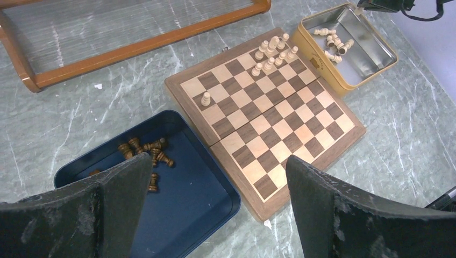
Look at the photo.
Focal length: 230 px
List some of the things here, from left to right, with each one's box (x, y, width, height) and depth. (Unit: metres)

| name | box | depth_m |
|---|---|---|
| brown wooden frame | [0, 0, 271, 92] | 0.352 |
| dark blue tray | [54, 110, 187, 148] | 0.366 |
| dark brown chess piece | [129, 138, 15, 16] | 0.363 |
| dark brown chess piece | [143, 138, 24, 14] | 0.371 |
| dark brown chess piece | [156, 152, 18, 15] | 0.366 |
| wooden chessboard | [165, 28, 201, 193] | 0.409 |
| light wooden chess piece | [201, 92, 10, 14] | 0.393 |
| light wooden chess piece | [251, 63, 12, 14] | 0.444 |
| light wooden chess piece | [255, 40, 13, 20] | 0.459 |
| light wooden chess piece | [263, 58, 12, 13] | 0.455 |
| light wooden chess piece | [266, 36, 14, 18] | 0.447 |
| light wooden chess piece | [274, 52, 13, 14] | 0.465 |
| light wooden chess piece | [277, 33, 12, 17] | 0.481 |
| light wooden chess piece | [286, 46, 12, 14] | 0.478 |
| light wooden chess piece | [314, 28, 22, 8] | 0.550 |
| light wooden chess piece | [324, 51, 18, 12] | 0.529 |
| light wooden chess piece | [338, 39, 16, 16] | 0.544 |

